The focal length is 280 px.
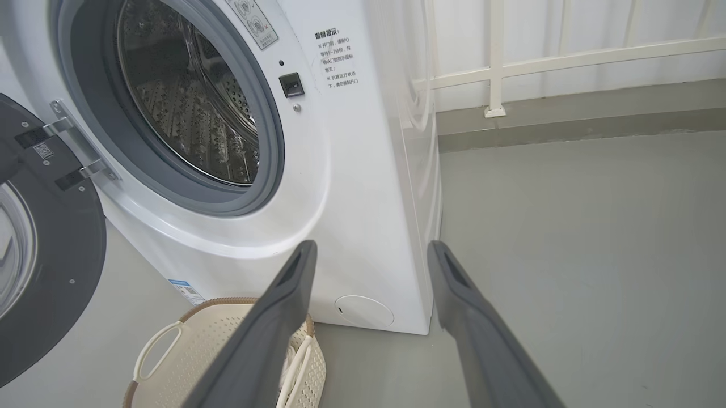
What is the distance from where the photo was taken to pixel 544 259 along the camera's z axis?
1.857 feet

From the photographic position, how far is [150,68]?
481mm

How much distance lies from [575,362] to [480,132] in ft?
2.50

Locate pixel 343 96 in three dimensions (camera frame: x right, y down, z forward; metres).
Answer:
(-0.016, -0.096, 0.254)

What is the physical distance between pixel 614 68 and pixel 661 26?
0.18 metres

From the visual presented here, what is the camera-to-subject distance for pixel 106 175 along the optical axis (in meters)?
0.45

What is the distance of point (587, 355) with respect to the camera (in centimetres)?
40.8

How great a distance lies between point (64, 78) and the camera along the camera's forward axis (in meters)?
0.35

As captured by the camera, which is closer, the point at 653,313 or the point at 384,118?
the point at 384,118

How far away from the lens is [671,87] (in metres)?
0.88

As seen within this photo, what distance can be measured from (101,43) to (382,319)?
57.9cm

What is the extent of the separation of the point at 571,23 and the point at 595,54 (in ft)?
0.39

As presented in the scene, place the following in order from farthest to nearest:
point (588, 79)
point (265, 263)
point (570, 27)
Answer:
point (588, 79) > point (570, 27) > point (265, 263)

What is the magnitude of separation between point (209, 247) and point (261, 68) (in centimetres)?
34.5

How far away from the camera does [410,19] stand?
1.204 ft

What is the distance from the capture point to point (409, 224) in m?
0.34

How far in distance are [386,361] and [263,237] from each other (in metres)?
0.30

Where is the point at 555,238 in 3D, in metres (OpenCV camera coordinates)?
(0.421, 0.078, 0.603)

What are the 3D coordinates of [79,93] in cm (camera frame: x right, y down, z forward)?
(-38.5, -14.9, 36.3)

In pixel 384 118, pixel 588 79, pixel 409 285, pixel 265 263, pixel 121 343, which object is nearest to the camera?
pixel 384 118

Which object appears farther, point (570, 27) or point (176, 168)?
point (570, 27)

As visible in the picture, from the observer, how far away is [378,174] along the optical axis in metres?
0.30
